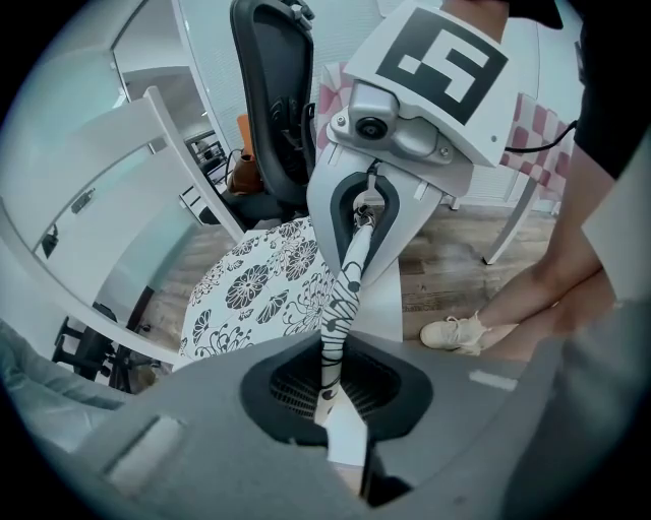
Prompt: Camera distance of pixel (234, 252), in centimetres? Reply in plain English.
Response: Somewhere near 34.0 centimeters.

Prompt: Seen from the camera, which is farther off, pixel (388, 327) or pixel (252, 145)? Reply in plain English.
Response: Pixel (252, 145) is the more distant one.

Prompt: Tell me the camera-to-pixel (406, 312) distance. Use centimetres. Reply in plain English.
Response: 59.1 centimeters.

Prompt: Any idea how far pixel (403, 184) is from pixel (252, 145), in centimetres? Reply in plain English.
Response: They're about 44.7 centimeters apart.

